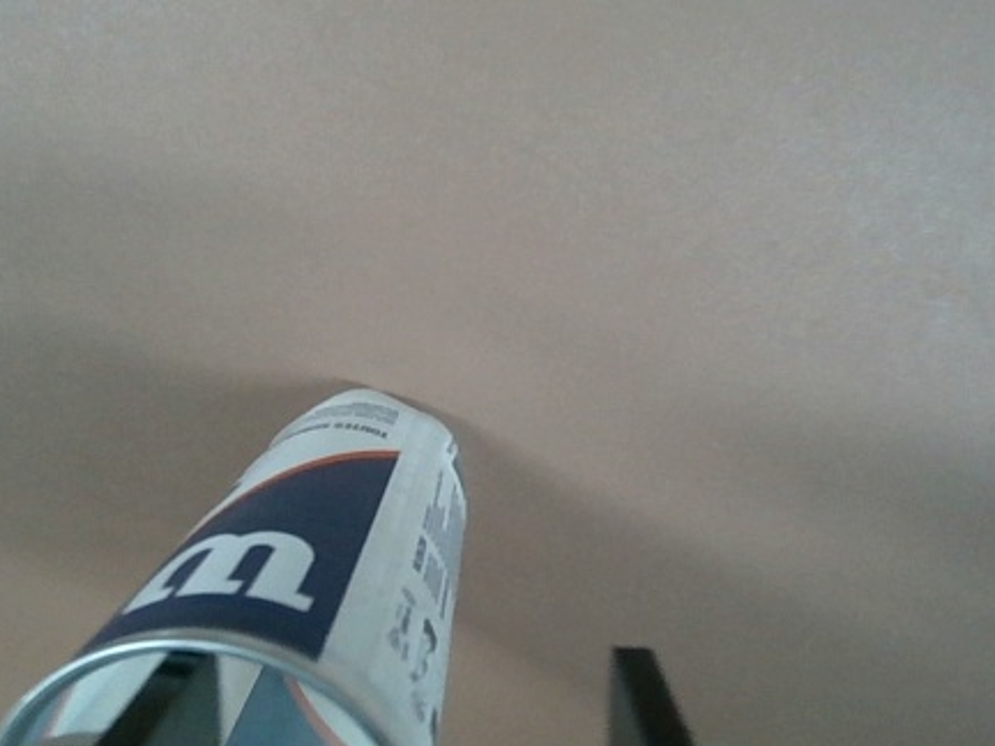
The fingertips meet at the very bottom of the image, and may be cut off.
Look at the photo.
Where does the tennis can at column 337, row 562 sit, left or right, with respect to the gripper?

Left.

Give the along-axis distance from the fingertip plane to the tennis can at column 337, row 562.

About 18 millimeters.

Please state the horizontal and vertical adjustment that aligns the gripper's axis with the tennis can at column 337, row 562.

16 millimeters to the left / 24 millimeters up.

